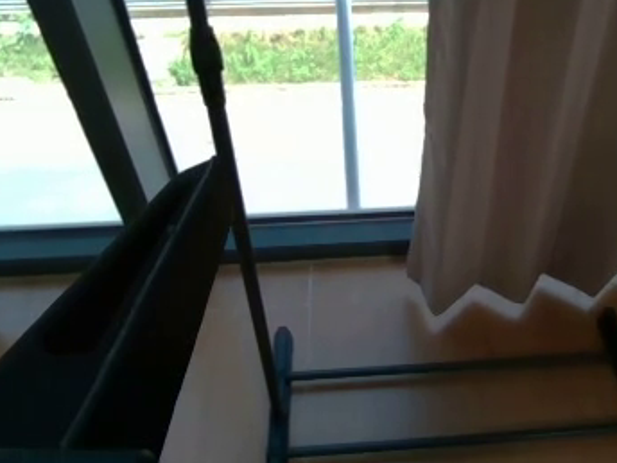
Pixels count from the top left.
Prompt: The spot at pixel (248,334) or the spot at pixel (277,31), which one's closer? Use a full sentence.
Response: Of the spot at pixel (248,334) and the spot at pixel (277,31), the one nearer the lens is the spot at pixel (277,31).

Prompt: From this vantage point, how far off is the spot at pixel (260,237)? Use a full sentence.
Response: In this image, the depth of the spot at pixel (260,237) is roughly 1.53 metres.

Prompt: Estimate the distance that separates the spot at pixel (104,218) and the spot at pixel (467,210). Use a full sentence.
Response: Measured in 3D, the distance from the spot at pixel (104,218) to the spot at pixel (467,210) is 0.92 metres.

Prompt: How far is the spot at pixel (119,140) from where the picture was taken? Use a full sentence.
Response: Measured from the camera, the spot at pixel (119,140) is 1.17 metres away.

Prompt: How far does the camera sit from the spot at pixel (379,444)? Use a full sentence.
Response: The spot at pixel (379,444) lies at roughly 1.20 metres from the camera.

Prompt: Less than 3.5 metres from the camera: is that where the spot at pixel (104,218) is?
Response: yes

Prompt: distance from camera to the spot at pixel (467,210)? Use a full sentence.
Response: From the lens, the spot at pixel (467,210) is about 1.15 metres away.

